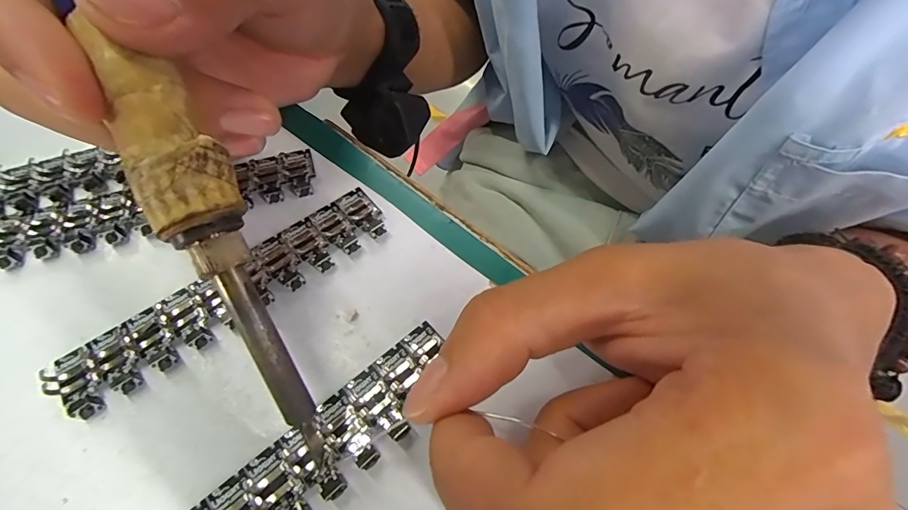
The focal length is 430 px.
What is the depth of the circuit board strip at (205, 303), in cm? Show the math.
Opposite edges: (60, 397), (377, 205)
Real size ≈ 12.5 cm
Apparent size = √((377 - 60)² + (397 - 205)²) = 371 px
Distance from the camera = focal length · real size / apparent size = 430 · 12.5 / 371 = 14.5 cm
